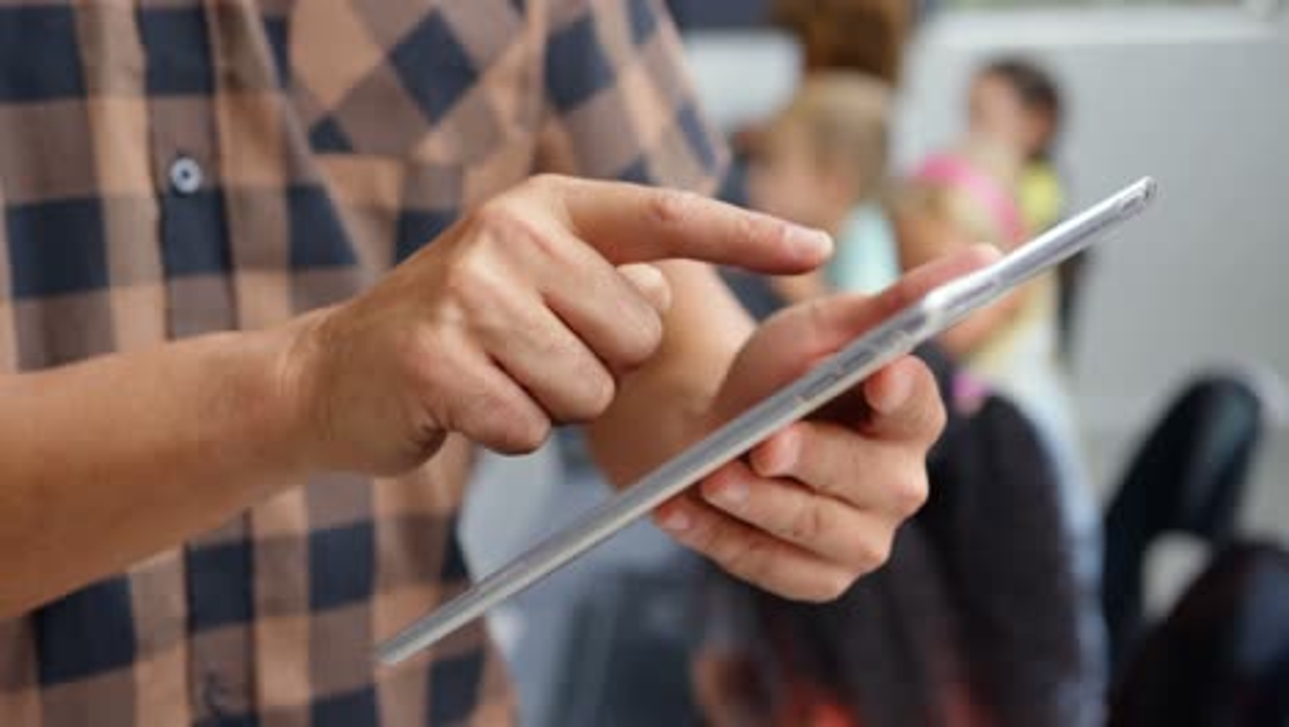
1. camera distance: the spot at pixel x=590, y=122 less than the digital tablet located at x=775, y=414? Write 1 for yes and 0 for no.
0
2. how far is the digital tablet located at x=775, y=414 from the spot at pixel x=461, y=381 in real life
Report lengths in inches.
3.3 inches
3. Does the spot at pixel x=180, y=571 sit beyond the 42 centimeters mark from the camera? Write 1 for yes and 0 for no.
1
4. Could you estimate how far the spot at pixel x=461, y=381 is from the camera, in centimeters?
53.9 centimeters
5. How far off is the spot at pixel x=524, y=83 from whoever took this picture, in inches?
27.2 inches
